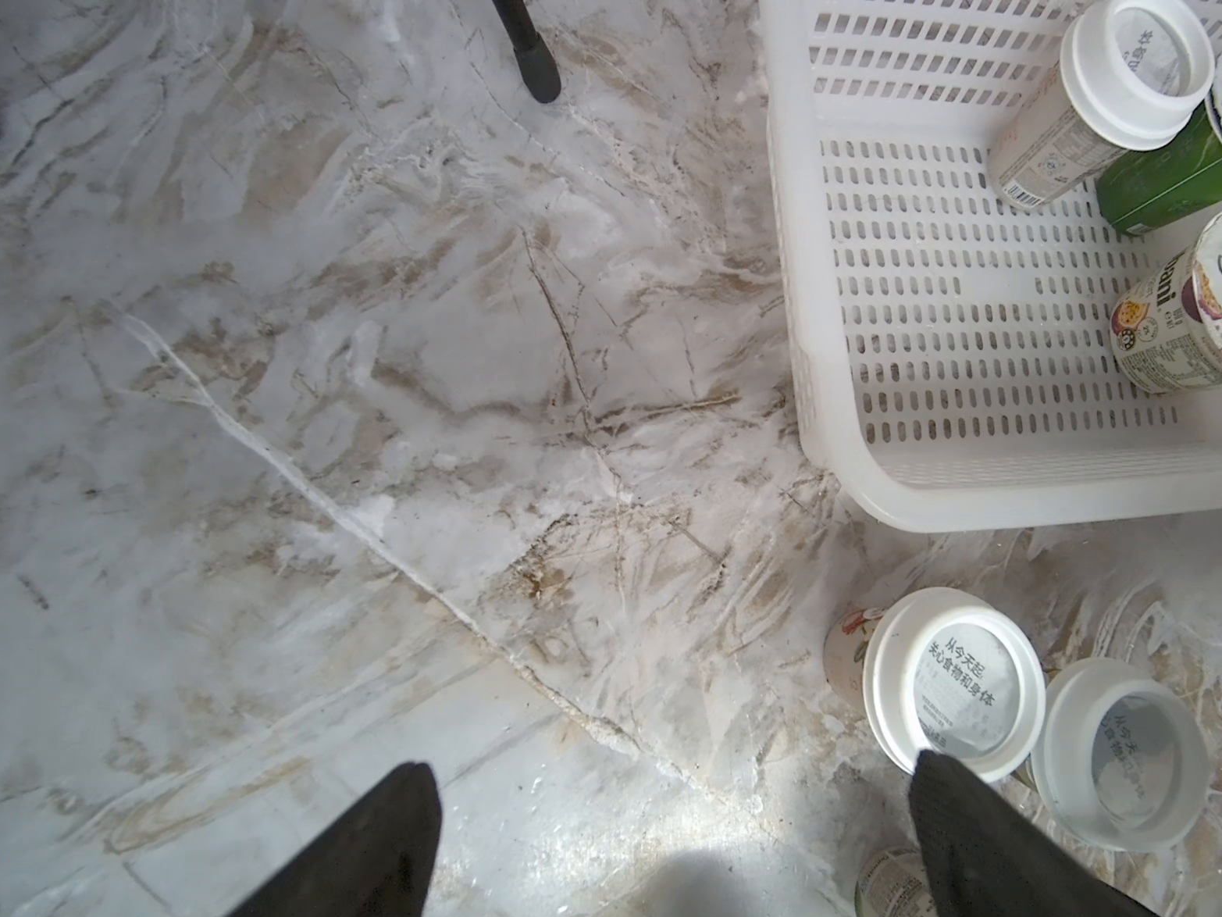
Is the white yogurt cup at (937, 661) more than 10 centimetres wide from edge to edge?
A. No
B. Yes
Answer: A.
Considering only horizontal position, should the white yogurt cup be moved right or left to be centred in the frame?
A. left
B. right
Answer: A.
